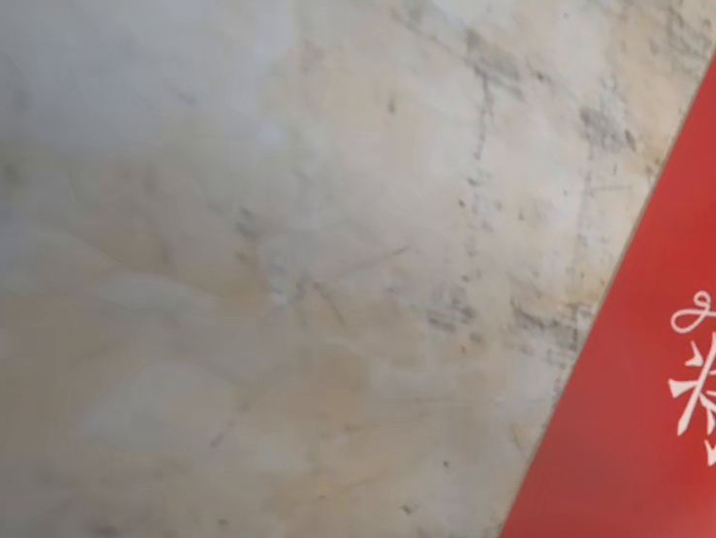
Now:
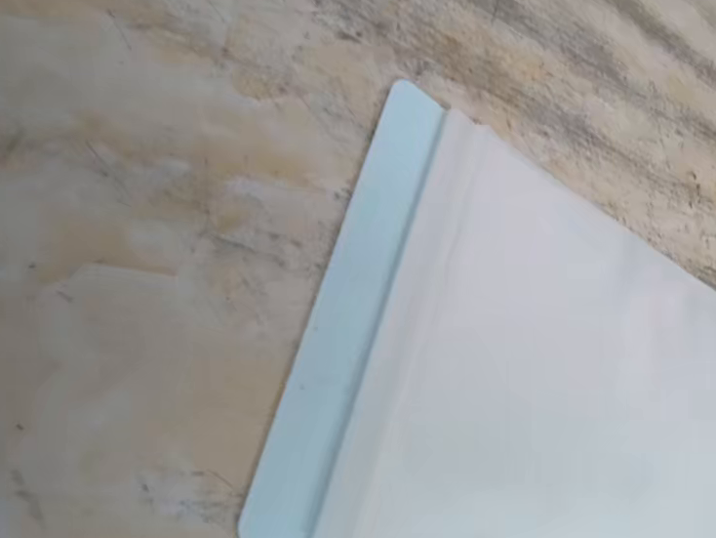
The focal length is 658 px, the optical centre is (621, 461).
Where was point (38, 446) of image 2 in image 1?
out of view
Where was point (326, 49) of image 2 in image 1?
out of view
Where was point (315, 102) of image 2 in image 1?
out of view
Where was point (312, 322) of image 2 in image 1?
out of view
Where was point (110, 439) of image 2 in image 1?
out of view
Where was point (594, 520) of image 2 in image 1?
out of view
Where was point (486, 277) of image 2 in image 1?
out of view
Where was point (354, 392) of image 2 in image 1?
out of view
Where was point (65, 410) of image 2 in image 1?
out of view
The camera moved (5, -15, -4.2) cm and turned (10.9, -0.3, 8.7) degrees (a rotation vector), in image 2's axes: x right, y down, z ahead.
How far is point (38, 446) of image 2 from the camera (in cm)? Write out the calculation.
Match in image 1: out of view, so can't triangulate
Depth ~ 14.0 cm
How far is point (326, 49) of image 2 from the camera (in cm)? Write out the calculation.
Match in image 1: out of view, so can't triangulate
Depth ~ 19.6 cm
